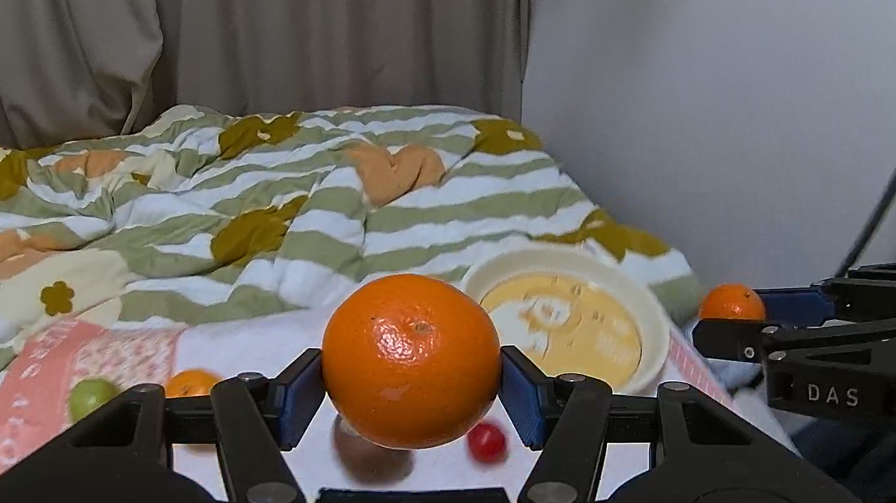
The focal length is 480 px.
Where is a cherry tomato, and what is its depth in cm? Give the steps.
Location: (487, 440)
Opposite edges: (465, 442), (508, 444)
Apparent span = √((508 − 465)² + (444 − 442)²) = 43 px
True span ≈ 3.1 cm
Depth = focal length × true span ÷ apparent span = 480 × 3.1 ÷ 43 = 34.6 cm
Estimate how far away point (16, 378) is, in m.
0.33
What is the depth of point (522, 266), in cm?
48.7
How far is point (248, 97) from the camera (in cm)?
140.1
